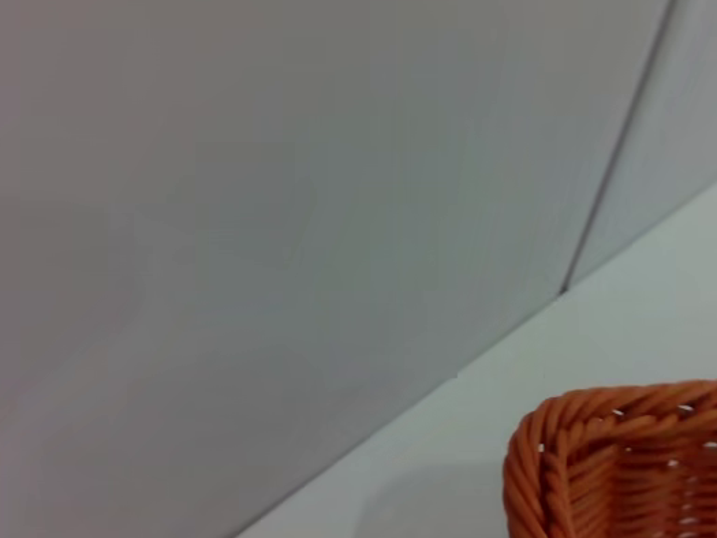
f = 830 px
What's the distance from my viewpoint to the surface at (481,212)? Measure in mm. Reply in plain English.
The camera is separated from the surface at (481,212) by 291 millimetres.

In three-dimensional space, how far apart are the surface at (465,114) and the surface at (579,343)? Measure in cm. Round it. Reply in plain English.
From the surface at (465,114) to the surface at (579,343) it is 17 centimetres.

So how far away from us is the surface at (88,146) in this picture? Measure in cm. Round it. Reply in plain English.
In this image, the depth of the surface at (88,146) is roughly 16 centimetres.

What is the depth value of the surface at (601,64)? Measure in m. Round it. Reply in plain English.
From where the picture was taken, the surface at (601,64) is about 0.28 metres away.

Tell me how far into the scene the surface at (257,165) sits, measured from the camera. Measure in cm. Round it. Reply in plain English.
From the viewpoint of this photo, the surface at (257,165) is 20 centimetres away.

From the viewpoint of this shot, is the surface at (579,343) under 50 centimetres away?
yes

